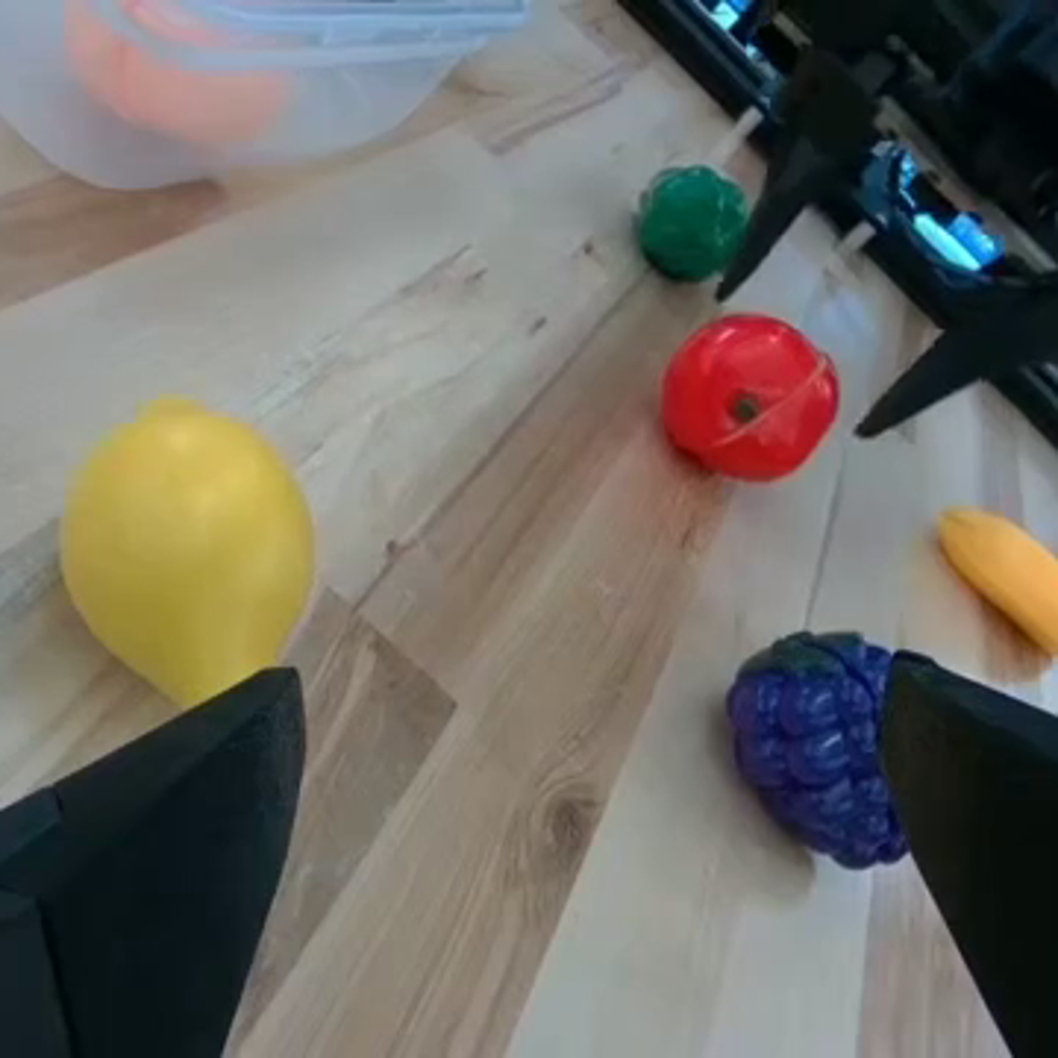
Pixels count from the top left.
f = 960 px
In reality, the yellow lemon is 4.4 cm wide.
